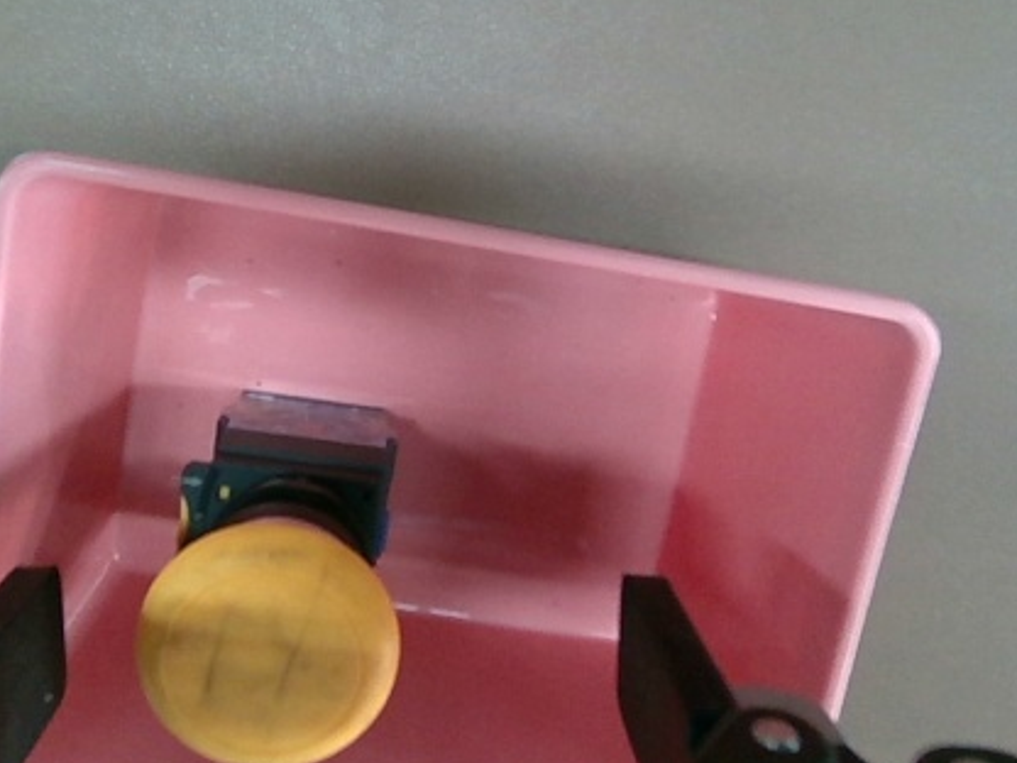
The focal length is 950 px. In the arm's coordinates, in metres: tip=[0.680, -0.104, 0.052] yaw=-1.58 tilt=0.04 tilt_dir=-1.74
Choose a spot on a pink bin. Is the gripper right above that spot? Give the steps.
Pink bin: pixel (798, 397)
Where the gripper would land: (349, 597)
Gap right in the image ≈ 0.086 m
Gap up in the image ≈ 0.030 m
Image right, in the arm's axes = (cos(yaw), sin(yaw)) = (cos(-1.58), sin(-1.58)) = (-0.009, -1.000)
Image up, in the arm's axes = (-sin(yaw), cos(yaw)) = (1.000, -0.009)
Move = gap right × image right + gap up × image up = 0.086 × (-0.009, -1.000) + 0.030 × (1.000, -0.009) = (0.029, -0.086) m
Goal = tip + move = (0.680, -0.104) + (0.029, -0.086) = (0.709, -0.190) m
Distance to move = √(0.029² + (-0.086)²) = 0.091 m
Lined up (within 0.02 m)? 0.091 ≥ 0.02, so no
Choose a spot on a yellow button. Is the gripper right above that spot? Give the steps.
Yellow button: pixel (267, 656)
Where the gripper would land: (349, 597)
Gap right in the image ≈ -0.011 m
Gap up in the image ≈ 0.006 m (measured in the arm's xy plane; from this camera angle, the point appears below the landing spot)
Image right, in the arm's axes = (cos(yaw), sin(yaw)) = (cos(-1.58), sin(-1.58)) = (-0.009, -1.000)
Image up, in the arm's axes = (-sin(yaw), cos(yaw)) = (1.000, -0.009)
Move = gap right × image right + gap up × image up = -0.011 × (-0.009, -1.000) + 0.006 × (1.000, -0.009) = (0.006, 0.011) m
Goal = tip + move = (0.680, -0.104) + (0.006, 0.011) = (0.686, -0.093) m
Distance to move = √(0.006² + 0.011²) = 0.013 m
Lined up (within 0.02 m)? 0.013 < 0.02, so yes
